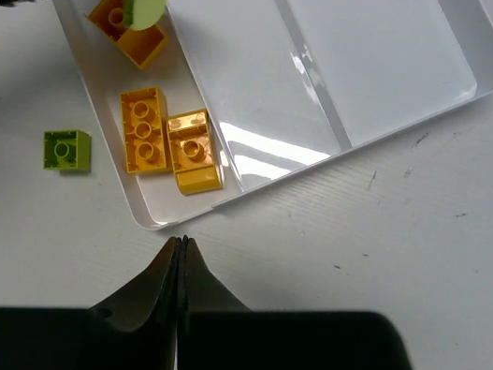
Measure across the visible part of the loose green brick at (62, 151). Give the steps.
Real size ≈ 3.9 cm
Edge pixels: (43, 151), (91, 151)
Size in pixels = 91 − 43 = 48 px
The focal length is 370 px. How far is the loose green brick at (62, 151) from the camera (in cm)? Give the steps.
Depth = focal length × real size ÷ size in pixels = 370 × 3.9 ÷ 48 = 30.1 cm
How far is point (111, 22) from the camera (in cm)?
26.7
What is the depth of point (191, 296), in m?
0.086
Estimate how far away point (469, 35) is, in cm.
24.7
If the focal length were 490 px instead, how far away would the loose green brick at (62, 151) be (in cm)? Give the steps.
Depth = focal length × real size ÷ size in pixels = 490 × 3.9 ÷ 48 = 39.8 cm
